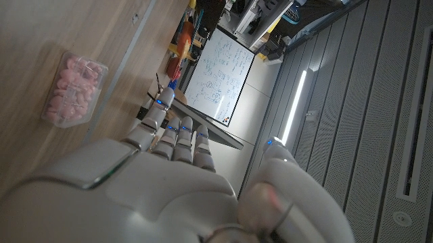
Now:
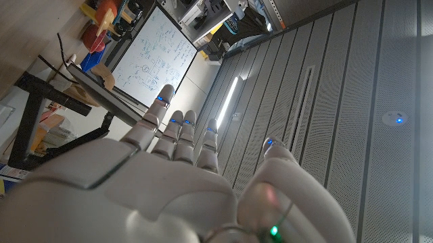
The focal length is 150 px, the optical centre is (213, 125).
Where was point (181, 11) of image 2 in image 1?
[235, 21]
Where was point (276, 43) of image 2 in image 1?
[358, 14]
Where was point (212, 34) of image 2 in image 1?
[269, 32]
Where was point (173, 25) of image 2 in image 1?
[229, 38]
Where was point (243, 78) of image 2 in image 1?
[314, 69]
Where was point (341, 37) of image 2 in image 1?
out of view
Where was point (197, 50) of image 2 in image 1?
[254, 54]
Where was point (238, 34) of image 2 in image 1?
[300, 22]
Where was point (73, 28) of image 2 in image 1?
[162, 65]
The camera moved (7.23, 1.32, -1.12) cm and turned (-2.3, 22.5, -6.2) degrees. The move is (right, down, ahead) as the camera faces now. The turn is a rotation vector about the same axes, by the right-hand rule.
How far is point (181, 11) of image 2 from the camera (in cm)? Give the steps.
Match in image 1: (235, 21)
Lens distortion: small, but non-square pixels can throw off triangulation
Depth ≈ 208.9 cm
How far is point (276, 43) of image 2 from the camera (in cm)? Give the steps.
Match in image 1: (358, 14)
Lens distortion: small, but non-square pixels can throw off triangulation
Depth ≈ 207.1 cm
